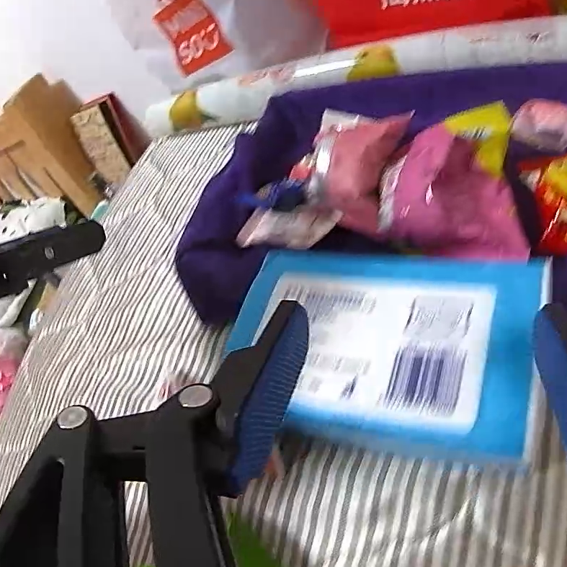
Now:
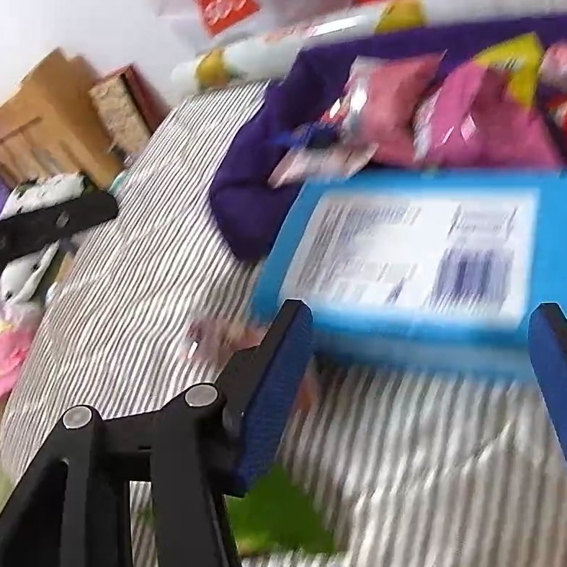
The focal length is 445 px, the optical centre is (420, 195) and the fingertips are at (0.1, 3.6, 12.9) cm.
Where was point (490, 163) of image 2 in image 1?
[454, 240]
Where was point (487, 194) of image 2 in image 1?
[444, 287]
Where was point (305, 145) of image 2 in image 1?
[271, 206]
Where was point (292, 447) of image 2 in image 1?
[260, 512]
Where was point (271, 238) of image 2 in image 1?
[237, 303]
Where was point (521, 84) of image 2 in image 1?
[490, 153]
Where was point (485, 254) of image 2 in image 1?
[438, 353]
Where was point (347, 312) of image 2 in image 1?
[305, 402]
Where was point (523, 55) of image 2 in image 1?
[492, 124]
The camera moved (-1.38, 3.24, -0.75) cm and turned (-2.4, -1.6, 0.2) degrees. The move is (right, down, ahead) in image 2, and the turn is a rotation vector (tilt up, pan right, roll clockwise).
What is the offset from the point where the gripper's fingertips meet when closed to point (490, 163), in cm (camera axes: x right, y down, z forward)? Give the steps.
Same point in image 1: (454, 240)
Lens distortion: small
Without the rotation = (454, 240) rotated by (2.4, 1.6, -0.2) degrees = (467, 221)
Parallax in y = 221 - 163 = 58 px
Pixels from centre = 221 - 195 = 26 px
Depth = (focal length * move down - pixels from centre * move ahead) / parallax = (445 * 3.24 - 26 * (-0.75)) / 58 = (1441.8 - (-19.5)) / 58 = 1461.3 / 58 = 25.2 cm
Right of the camera = (x - centre x) * depth / focal length = (490 - 420) * 25.2 / 445 = 4.0 cm
Down from the camera = (y - centre y) * depth / focal length = (163 - 195) * 25.2 / 445 = -1.8 cm
Offset = (right, down, depth) - fingertips = (4.0, -1.8, 25.2) - (0.1, 3.6, 12.9) = (3.9, -5.4, 12.3) cm
Between the fingers? no
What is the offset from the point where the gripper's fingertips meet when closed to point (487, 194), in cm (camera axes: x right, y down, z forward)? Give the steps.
Same point in image 1: (444, 287)
Lens distortion: small
Without the rotation = (444, 287) rotated by (2.4, 1.6, -0.2) degrees = (457, 268)
Parallax in y = 268 - 194 = 74 px
Pixels from centre = 268 - 195 = 73 px
Depth = (focal length * move down - pixels from centre * move ahead) / parallax = (445 * 3.24 - 73 * (-0.75)) / 74 = (1441.8 - (-54.75)) / 74 = 1496.55 / 74 = 20.2 cm
Right of the camera = (x - centre x) * depth / focal length = (487 - 420) * 20.2 / 445 = 3.0 cm
Down from the camera = (y - centre y) * depth / focal length = (194 - 195) * 20.2 / 445 = 0.0 cm
Offset = (right, down, depth) - fingertips = (3.0, 0.0, 20.2) - (0.1, 3.6, 12.9) = (2.9, -3.6, 7.3) cm
Between the fingers? no
